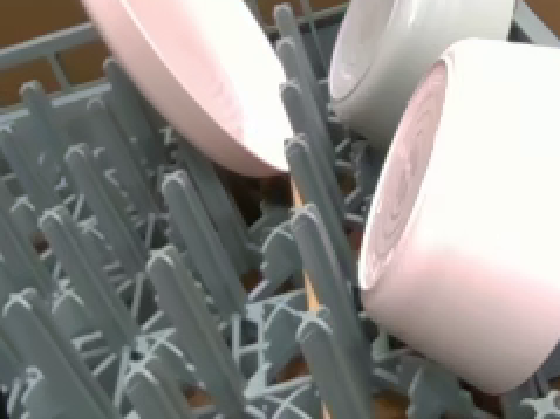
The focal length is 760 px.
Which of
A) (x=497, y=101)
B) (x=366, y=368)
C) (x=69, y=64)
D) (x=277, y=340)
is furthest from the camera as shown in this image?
(x=69, y=64)

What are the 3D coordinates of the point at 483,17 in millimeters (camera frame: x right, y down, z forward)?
(87, -82, 312)

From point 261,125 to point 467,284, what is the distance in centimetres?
20.7

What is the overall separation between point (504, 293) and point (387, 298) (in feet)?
0.12

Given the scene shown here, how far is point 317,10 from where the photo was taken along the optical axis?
19.24 inches

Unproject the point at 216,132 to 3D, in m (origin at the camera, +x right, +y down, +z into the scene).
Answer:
(-0.025, -0.033, 0.321)

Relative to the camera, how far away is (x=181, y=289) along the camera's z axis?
0.28 m

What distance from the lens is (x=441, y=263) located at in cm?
20.4

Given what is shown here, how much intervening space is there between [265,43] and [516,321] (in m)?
0.29

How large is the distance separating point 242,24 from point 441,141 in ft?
0.89

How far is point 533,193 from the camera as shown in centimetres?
19.3

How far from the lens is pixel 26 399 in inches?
13.54

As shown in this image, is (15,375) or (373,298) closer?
(373,298)

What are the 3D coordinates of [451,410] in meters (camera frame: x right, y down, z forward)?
(0.061, 0.070, 0.270)

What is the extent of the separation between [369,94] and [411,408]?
137mm

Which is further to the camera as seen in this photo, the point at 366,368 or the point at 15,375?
the point at 15,375

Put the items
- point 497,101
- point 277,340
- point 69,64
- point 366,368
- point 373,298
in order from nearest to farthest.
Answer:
point 497,101, point 373,298, point 366,368, point 277,340, point 69,64

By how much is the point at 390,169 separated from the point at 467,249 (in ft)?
0.26

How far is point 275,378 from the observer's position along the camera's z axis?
329 millimetres

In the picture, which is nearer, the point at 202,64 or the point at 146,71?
the point at 146,71

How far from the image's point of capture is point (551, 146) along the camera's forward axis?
0.638 ft

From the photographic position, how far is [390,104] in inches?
13.01

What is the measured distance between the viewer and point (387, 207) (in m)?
0.26
